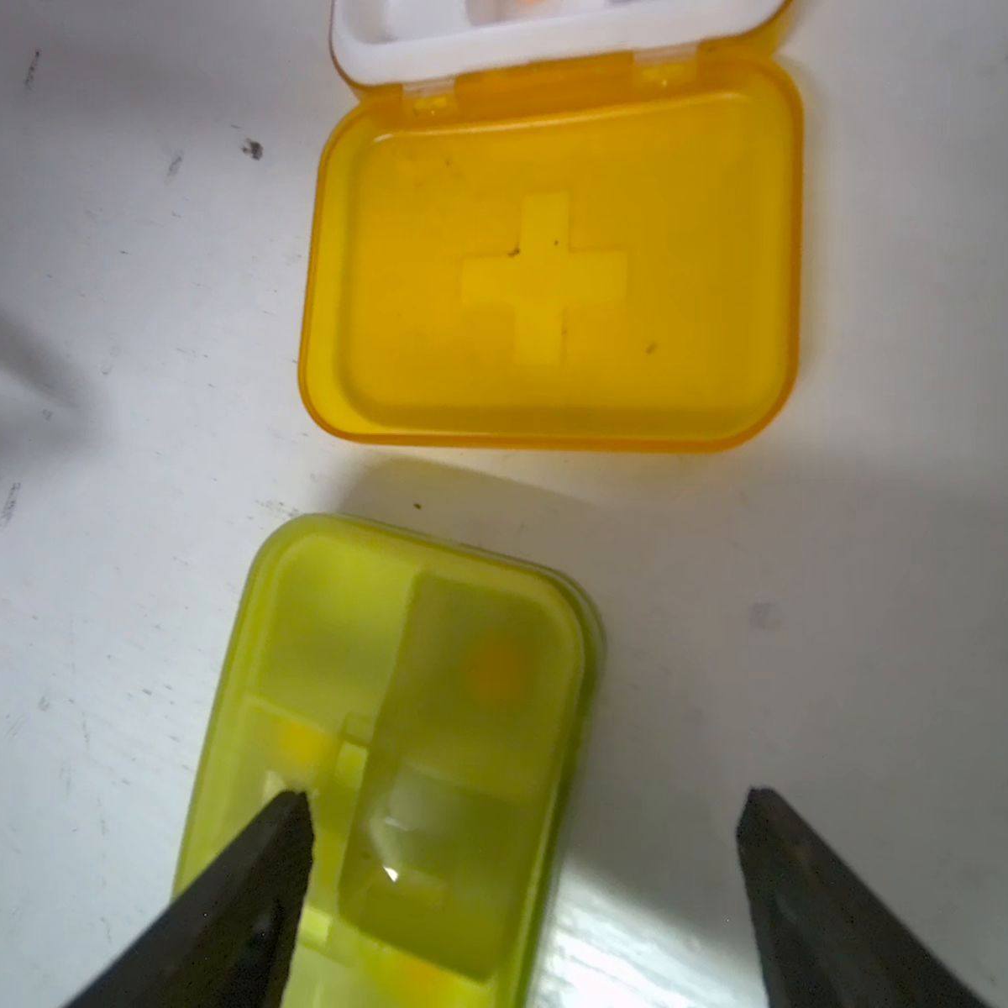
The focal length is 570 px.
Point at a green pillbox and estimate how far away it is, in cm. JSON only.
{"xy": [409, 664], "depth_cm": 10.4}
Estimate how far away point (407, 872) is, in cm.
10.0
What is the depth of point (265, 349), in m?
0.14
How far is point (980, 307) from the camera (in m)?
0.10
